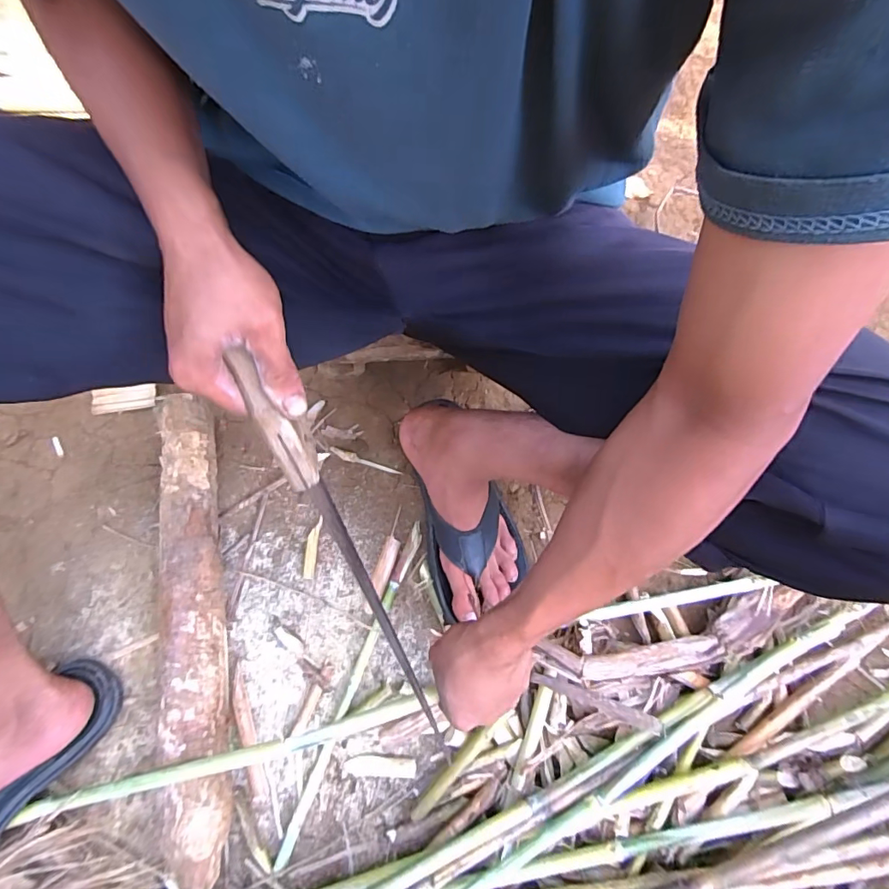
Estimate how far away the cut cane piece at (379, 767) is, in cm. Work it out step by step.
Endpoints: (342, 765), (416, 768)
True size: about 7.5 cm
Size in the image = sqrt((416 - 342)^2 + (768 - 765)^2) = 74 px
Focal length: about 480 px
Depth = focal length * true size / size in the image = 480 * 7.5 / 74 = 48.6 cm
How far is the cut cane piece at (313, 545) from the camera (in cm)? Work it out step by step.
Endpoints: (317, 521), (308, 580)
True size: about 7.1 cm
Size in the image = sqrt((317 - 308)^2 + (580 - 521)^2) = 60 px
Depth = focal length * true size / size in the image = 480 * 7.1 / 60 = 56.8 cm
